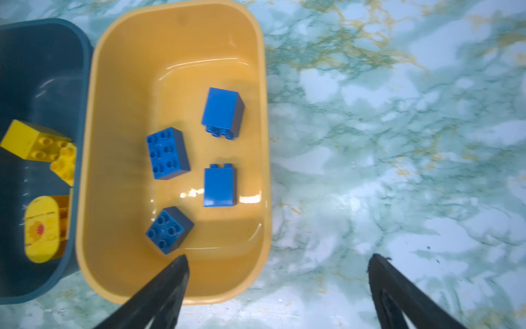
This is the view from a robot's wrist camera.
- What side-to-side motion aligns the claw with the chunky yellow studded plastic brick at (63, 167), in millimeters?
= 215 to the left
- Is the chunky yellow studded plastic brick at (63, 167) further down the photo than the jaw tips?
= no
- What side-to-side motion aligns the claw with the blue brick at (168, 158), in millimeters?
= 114 to the left
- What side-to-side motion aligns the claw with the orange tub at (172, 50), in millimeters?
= 118 to the left
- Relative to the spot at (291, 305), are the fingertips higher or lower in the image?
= higher
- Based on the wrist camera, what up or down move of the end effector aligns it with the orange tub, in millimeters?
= 99 up
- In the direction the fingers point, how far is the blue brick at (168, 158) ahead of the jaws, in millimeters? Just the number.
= 118
